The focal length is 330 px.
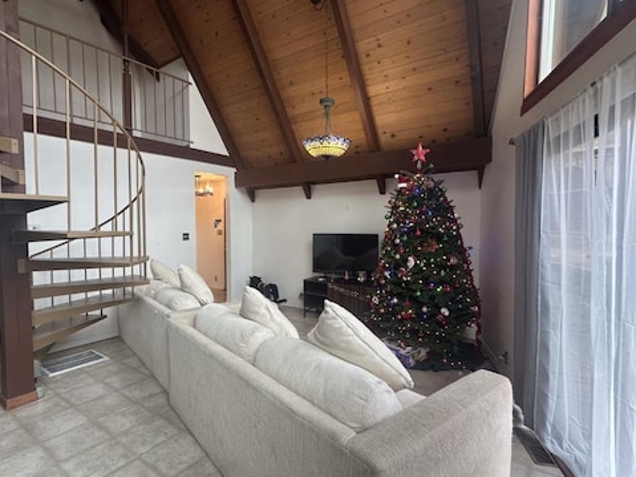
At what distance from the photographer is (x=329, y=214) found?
5490 mm

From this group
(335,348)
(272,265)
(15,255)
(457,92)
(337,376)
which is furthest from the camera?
(272,265)

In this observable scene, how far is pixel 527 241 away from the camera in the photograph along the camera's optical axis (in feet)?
8.03

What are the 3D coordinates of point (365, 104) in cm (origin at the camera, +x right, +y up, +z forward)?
(57, 163, 407)

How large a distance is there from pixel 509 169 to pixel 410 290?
146 centimetres

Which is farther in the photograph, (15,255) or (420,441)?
(15,255)

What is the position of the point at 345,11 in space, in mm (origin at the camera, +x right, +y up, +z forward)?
(274, 2345, 3441)

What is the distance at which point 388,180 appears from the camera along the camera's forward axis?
16.3ft

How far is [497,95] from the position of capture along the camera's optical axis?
3576 mm

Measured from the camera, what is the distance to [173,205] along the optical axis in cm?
488

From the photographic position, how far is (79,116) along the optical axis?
14.2 feet

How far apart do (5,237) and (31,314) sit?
65 centimetres

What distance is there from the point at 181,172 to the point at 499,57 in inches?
169

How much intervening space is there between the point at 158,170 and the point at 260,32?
2.34 metres

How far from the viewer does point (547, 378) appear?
7.22 ft

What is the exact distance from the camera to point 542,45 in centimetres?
268

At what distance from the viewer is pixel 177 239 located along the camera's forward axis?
4949 mm

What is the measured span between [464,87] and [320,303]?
3.40 meters

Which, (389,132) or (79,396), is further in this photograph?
(389,132)

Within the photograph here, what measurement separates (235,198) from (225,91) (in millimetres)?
1843

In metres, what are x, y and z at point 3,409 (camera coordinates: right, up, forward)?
(-2.45, -1.33, 2.43)

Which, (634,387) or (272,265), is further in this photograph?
(272,265)

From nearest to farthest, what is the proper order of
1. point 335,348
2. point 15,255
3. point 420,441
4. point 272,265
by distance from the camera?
point 420,441
point 335,348
point 15,255
point 272,265
